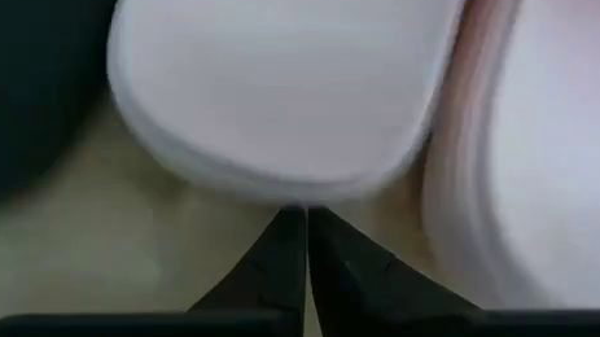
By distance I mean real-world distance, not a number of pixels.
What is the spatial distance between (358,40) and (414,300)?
0.218 ft

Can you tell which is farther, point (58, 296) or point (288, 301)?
point (58, 296)

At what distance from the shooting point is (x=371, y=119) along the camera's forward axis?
0.340ft

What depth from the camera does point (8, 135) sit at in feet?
0.333

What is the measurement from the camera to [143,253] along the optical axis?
106mm

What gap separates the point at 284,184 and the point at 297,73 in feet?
0.088

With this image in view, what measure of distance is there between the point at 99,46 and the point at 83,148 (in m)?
0.027

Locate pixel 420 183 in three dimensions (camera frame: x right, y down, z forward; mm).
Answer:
(34, 4, 123)

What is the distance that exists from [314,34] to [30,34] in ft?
0.241

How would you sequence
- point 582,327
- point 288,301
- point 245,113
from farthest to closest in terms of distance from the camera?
point 245,113
point 288,301
point 582,327

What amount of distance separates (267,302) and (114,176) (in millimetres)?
66

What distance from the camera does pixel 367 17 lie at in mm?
107

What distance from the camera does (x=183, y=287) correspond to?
106 millimetres

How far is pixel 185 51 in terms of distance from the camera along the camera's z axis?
98 mm

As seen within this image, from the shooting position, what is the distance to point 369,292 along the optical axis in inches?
2.55

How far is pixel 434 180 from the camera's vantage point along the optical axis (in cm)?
12.1

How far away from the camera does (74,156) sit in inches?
4.17

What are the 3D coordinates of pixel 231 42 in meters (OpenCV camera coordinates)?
(-0.017, -0.030, 0.100)

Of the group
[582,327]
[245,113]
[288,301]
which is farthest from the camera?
[245,113]

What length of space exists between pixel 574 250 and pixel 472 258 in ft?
0.088

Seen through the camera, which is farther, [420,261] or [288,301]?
[420,261]

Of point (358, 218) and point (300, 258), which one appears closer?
point (300, 258)

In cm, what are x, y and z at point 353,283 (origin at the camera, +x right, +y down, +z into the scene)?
(0.8, 1.8, 6.8)
